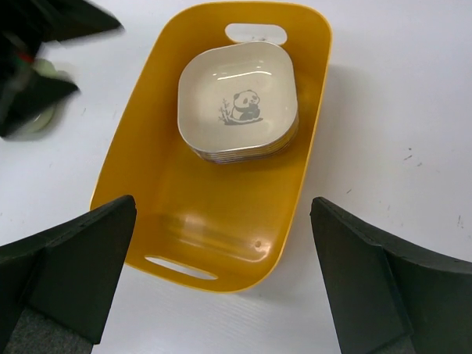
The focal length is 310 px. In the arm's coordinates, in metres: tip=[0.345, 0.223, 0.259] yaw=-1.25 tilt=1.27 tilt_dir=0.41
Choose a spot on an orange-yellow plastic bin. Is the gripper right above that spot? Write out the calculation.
Orange-yellow plastic bin: pixel (216, 220)
Spot straight below the gripper: (285, 254)
Offset right in the image ≈ -0.084 m
Offset up in the image ≈ 0.044 m
Image right, in the arm's axes = (cos(yaw), sin(yaw)) = (cos(-1.25), sin(-1.25)) = (0.315, -0.949)
Image up, in the arm's axes = (-sin(yaw), cos(yaw)) = (0.949, 0.315)
Move = offset right × image right + offset up × image up = -0.084 × (0.315, -0.949) + 0.044 × (0.949, 0.315) = (0.015, 0.094) m
Target = tip + move = (0.345, 0.223) + (0.015, 0.094) = (0.360, 0.317) m
Length of the move = √(0.015² + 0.094²) = 0.095 m
Lined up (within 0.02 m)? 0.095 ≥ 0.02, so no
